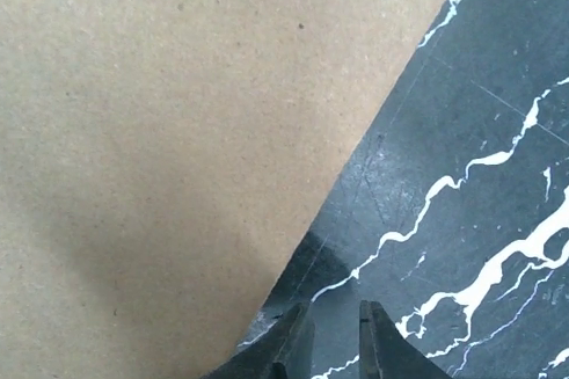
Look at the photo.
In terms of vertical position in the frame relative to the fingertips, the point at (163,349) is further down.
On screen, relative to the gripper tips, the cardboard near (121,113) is higher.
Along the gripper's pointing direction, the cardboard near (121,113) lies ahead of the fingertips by 3.1 cm.
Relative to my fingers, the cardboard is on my left.
